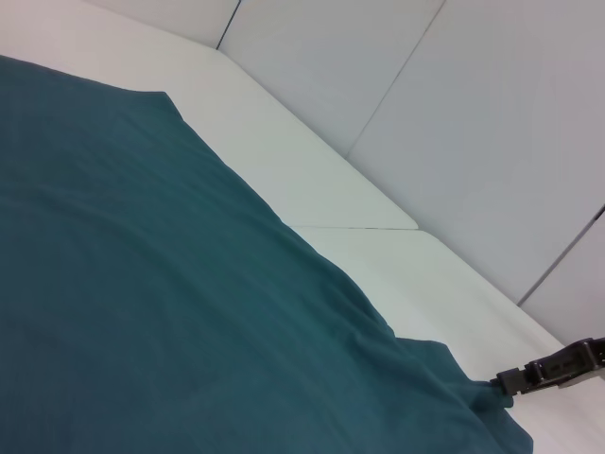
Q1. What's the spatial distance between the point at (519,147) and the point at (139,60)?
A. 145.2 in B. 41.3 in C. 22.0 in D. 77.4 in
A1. C

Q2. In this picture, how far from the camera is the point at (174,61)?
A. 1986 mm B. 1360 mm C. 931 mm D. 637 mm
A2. C

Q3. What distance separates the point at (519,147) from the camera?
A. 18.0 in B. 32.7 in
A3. B

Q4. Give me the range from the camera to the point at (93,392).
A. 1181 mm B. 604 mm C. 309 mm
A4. C

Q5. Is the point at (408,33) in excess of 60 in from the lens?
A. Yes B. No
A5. B

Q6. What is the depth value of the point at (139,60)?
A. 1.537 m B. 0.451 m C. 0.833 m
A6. C

